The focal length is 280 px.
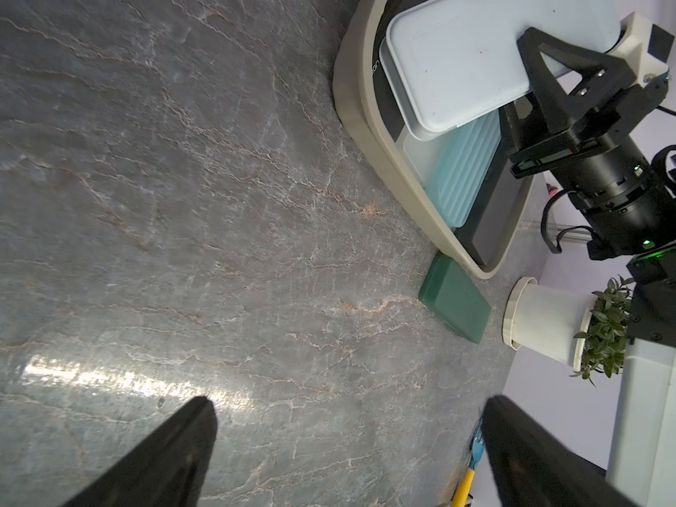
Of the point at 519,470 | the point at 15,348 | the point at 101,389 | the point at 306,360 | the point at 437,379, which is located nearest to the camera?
the point at 519,470

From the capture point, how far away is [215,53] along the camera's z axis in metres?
0.189

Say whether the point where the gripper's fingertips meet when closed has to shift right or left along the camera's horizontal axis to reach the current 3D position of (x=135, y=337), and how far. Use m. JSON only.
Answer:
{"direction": "left", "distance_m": 0.135}

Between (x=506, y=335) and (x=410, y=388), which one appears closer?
(x=410, y=388)

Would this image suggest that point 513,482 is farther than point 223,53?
No

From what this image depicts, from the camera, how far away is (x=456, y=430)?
56.7 cm

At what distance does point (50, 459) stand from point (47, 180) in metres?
0.154

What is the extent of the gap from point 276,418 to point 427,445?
34.6 cm

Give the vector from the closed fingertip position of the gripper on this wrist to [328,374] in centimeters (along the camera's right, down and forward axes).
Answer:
(-1.2, 7.3, 21.4)

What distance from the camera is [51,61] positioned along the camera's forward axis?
146 mm

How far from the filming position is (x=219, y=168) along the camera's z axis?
20.4cm

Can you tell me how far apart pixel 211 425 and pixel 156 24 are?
0.670 ft

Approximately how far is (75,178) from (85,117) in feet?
0.103

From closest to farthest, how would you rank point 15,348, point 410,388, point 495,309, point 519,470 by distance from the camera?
1. point 519,470
2. point 15,348
3. point 410,388
4. point 495,309

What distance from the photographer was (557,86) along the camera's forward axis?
0.201 m

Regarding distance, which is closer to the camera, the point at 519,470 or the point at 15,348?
the point at 519,470

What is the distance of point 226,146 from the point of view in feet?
0.671

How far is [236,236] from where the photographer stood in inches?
8.67

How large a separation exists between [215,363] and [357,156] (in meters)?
0.214

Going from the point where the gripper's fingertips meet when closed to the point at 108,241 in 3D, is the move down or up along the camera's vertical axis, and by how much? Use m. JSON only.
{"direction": "up", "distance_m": 0.056}

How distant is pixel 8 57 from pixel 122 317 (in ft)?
0.442

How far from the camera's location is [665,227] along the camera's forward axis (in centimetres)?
21.9

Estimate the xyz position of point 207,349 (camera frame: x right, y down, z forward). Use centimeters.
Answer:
(-10.0, 6.9, 22.2)

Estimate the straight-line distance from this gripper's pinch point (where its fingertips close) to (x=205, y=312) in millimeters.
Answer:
157

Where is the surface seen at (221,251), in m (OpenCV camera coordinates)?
(-0.087, -0.001, 0.216)

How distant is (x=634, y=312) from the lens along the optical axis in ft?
0.741

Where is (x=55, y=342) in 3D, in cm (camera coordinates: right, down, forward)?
(-16.1, 4.7, 16.6)
